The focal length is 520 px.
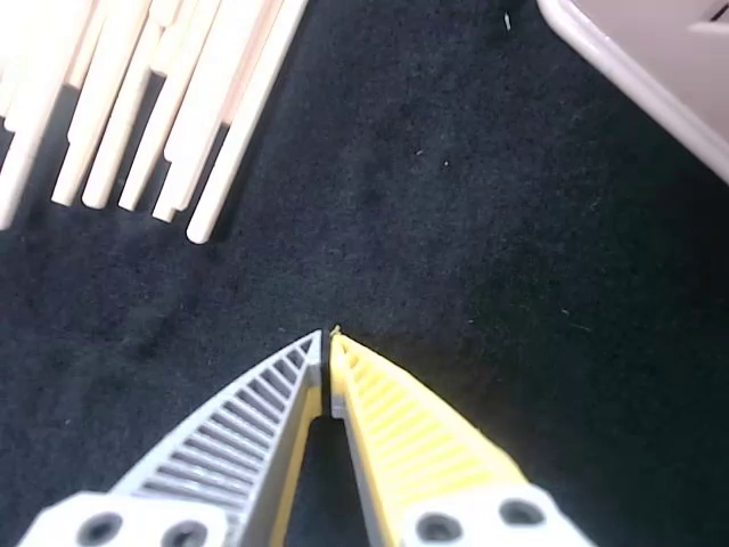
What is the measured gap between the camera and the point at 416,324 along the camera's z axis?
14.7 centimetres

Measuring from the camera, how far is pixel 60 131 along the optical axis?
168mm

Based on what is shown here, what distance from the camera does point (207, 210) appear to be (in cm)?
15.9

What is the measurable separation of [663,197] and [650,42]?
42 mm

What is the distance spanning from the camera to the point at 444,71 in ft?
0.49

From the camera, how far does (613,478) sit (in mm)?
141

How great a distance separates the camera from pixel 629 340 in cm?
14.2

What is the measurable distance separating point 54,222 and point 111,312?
34mm

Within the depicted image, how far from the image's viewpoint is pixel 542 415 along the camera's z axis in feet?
0.47

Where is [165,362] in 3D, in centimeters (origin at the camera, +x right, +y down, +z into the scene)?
(-5.7, 2.9, 15.9)

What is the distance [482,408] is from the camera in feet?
0.47

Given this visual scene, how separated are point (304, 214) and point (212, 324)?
0.144 feet

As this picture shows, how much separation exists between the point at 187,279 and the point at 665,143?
144 millimetres

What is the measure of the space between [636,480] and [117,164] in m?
0.18

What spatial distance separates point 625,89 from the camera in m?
0.14

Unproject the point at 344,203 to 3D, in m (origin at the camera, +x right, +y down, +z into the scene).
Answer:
(-0.002, -0.019, 0.151)

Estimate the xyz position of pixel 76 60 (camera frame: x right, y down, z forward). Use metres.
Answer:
(-0.088, -0.066, 0.166)

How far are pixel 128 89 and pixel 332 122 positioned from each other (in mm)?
67
